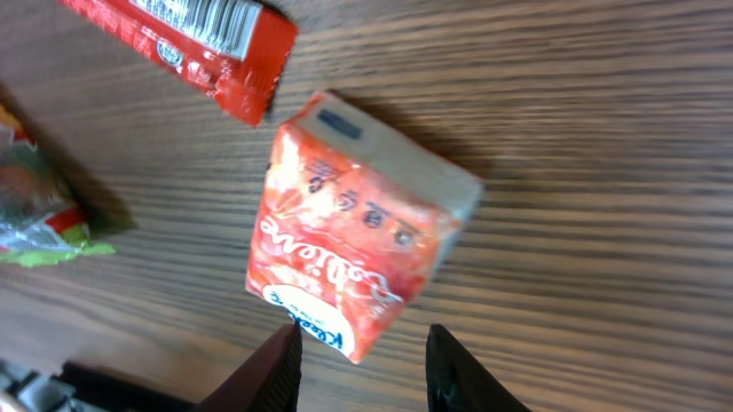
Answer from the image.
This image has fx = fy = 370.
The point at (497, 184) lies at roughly 10.6 centimeters from the camera.
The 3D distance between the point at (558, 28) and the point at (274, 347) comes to 9.1 centimeters.
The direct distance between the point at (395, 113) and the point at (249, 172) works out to 6.2 centimeters.
